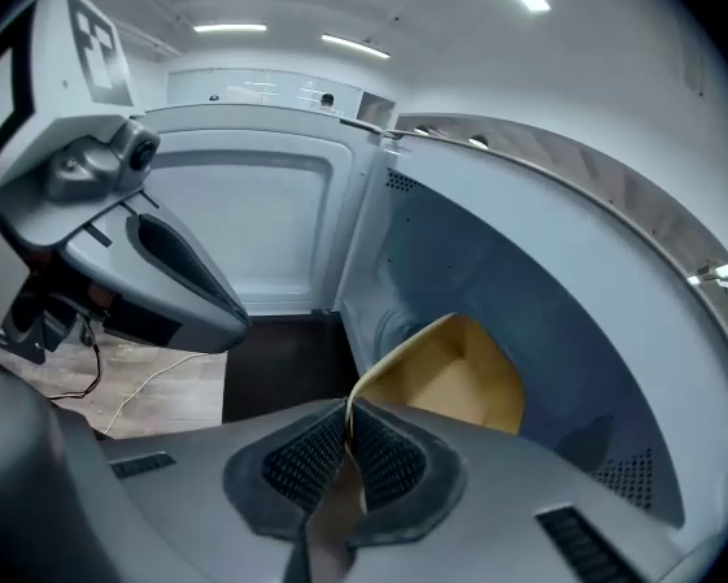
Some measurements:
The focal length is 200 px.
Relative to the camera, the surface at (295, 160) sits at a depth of 16cm.
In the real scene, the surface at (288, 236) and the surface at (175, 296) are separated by 16cm, point to point.
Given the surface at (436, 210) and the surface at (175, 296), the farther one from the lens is the surface at (436, 210).
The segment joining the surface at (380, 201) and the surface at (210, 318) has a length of 19cm.
